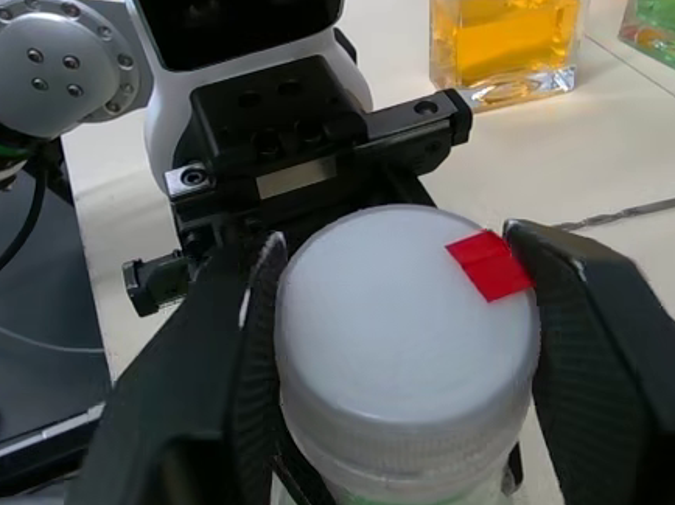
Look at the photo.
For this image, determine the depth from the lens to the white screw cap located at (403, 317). 8.5 centimeters.
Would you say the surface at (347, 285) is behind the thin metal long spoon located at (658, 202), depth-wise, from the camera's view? No.
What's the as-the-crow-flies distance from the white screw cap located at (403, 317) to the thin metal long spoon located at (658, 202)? 31.7 centimeters.
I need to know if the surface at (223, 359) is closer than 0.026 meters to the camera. No.
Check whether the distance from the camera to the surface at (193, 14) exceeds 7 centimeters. Yes.
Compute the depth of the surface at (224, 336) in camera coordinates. 6.8 centimeters.
